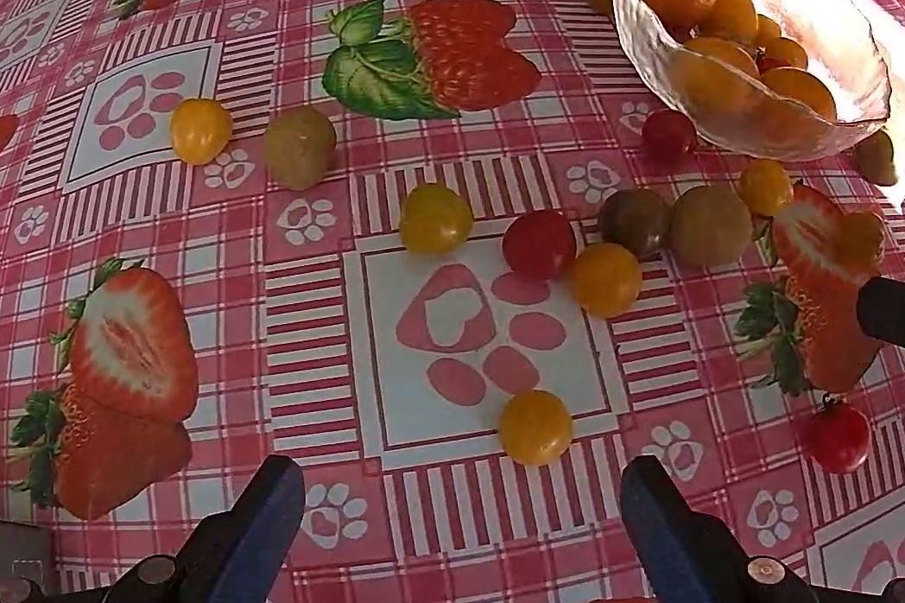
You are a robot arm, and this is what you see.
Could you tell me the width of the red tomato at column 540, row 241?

2.1 cm

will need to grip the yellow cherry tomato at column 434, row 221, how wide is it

2.1 cm

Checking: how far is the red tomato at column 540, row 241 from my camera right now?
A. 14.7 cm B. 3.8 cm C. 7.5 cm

A

